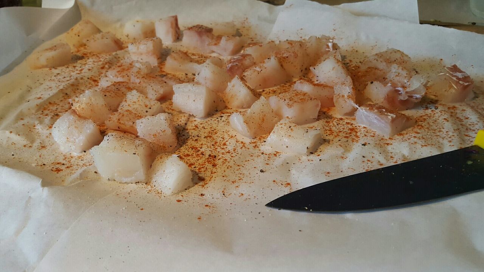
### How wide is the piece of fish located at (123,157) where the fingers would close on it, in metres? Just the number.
0.036

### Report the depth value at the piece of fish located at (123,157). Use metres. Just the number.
0.369

